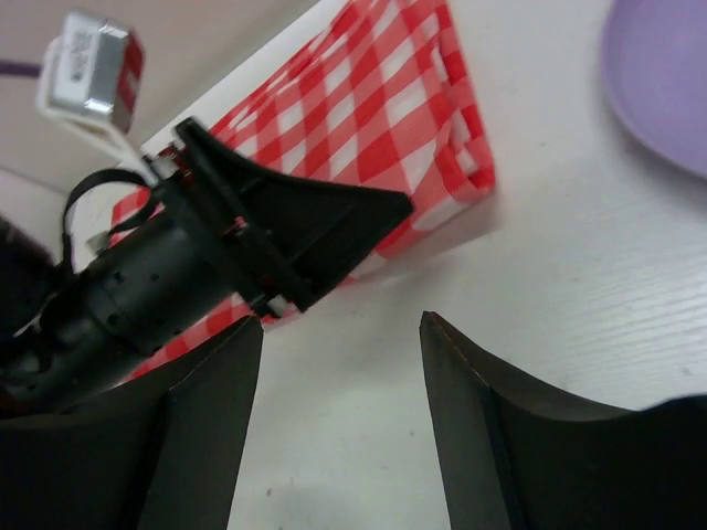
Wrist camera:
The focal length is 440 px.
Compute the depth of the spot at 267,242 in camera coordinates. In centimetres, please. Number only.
19.7

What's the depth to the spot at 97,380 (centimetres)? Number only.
19.9

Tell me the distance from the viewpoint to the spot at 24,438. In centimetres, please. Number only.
4.5

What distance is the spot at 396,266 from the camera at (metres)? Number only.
0.309

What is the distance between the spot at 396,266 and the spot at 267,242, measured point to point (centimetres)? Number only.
13.2

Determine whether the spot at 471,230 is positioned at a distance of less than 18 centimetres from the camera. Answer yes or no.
no

